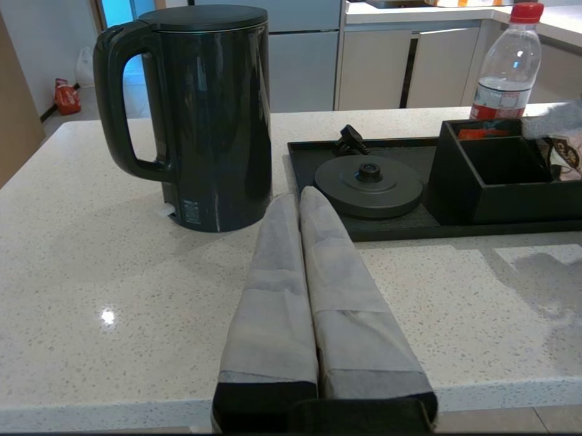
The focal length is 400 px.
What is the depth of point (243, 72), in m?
0.391
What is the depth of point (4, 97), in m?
2.352
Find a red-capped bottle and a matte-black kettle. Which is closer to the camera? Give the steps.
Red-capped bottle: at (511, 62), depth ≈ 49.4 cm
Matte-black kettle: at (200, 44), depth ≈ 36.0 cm
Comparison: 36.0 < 49.4
Answer: matte-black kettle
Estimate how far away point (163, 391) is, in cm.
31.6
